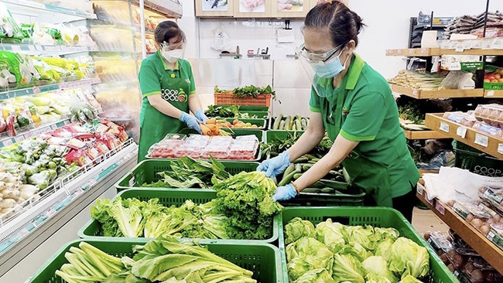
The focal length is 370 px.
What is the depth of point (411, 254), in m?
1.465
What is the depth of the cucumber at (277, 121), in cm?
419.5
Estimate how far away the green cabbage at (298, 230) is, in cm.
169.3
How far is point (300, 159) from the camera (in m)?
2.633
